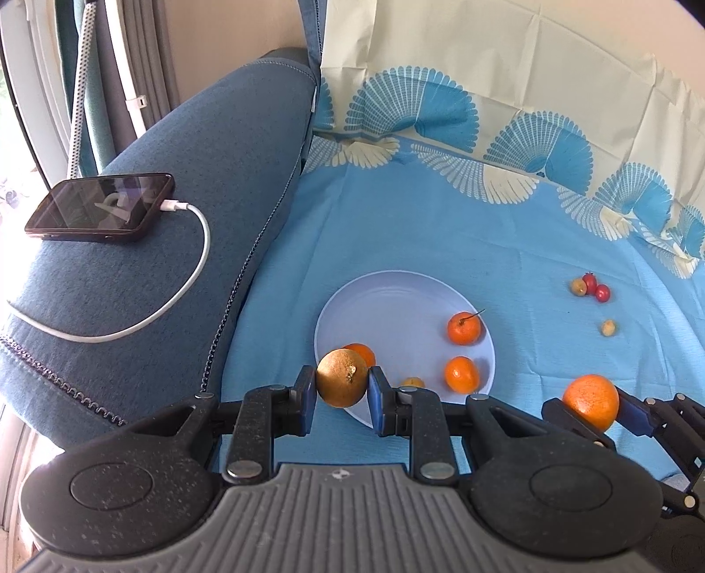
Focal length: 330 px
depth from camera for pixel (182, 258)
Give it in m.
Around 0.236 metres.
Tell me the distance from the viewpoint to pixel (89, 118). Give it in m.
Around 0.486 metres.
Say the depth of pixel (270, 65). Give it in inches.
Around 19.7 inches.
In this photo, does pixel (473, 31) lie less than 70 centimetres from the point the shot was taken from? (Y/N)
Y.
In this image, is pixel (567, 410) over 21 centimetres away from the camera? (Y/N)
N.
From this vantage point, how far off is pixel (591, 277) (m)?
Around 0.424 metres.
